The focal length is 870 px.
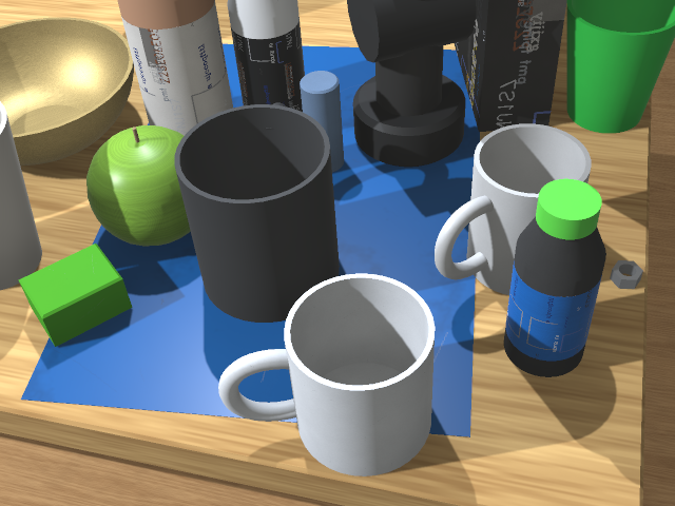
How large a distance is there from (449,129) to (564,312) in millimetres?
199

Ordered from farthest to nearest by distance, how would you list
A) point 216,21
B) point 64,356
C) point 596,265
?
1. point 216,21
2. point 64,356
3. point 596,265

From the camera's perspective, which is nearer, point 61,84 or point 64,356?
point 64,356

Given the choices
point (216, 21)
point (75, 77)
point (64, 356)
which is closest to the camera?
point (64, 356)

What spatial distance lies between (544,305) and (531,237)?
0.04m

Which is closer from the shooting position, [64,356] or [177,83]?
[64,356]

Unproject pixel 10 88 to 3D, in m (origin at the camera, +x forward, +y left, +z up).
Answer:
(0.694, 0.260, 0.131)

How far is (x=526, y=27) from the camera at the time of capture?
585 millimetres

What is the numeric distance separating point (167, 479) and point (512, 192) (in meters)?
0.98

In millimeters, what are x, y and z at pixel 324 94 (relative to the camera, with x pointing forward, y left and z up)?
(573, 9, 104)

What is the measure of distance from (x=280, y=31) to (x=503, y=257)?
21.5cm

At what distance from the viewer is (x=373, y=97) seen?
2.049 ft

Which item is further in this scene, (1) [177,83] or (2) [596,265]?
(1) [177,83]

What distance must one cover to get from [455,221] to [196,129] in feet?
0.52

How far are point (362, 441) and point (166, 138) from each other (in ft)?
0.77

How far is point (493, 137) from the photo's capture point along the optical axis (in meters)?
0.51

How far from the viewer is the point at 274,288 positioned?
50.7cm

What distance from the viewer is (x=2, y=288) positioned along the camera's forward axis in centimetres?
55.9

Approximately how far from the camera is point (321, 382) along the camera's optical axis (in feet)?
1.32

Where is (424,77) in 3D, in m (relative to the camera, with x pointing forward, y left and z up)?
(0.586, -0.058, 0.118)

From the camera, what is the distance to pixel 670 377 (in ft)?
4.57

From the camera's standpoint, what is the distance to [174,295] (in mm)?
548

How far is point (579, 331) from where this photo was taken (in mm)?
466
